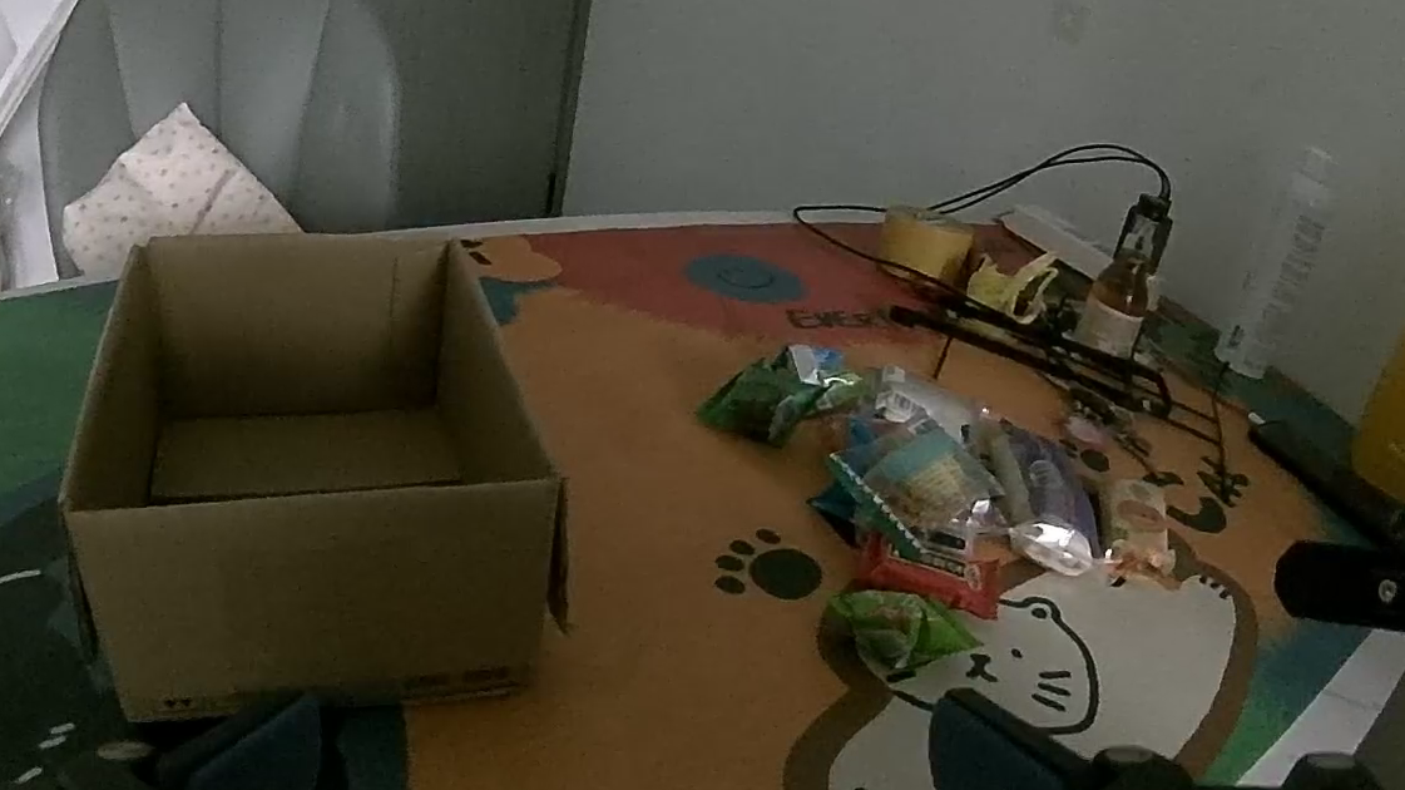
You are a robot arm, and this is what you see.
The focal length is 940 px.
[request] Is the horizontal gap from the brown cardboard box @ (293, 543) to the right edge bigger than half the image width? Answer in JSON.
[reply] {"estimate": "yes"}
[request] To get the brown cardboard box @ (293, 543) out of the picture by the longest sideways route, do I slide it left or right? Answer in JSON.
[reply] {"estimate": "right"}
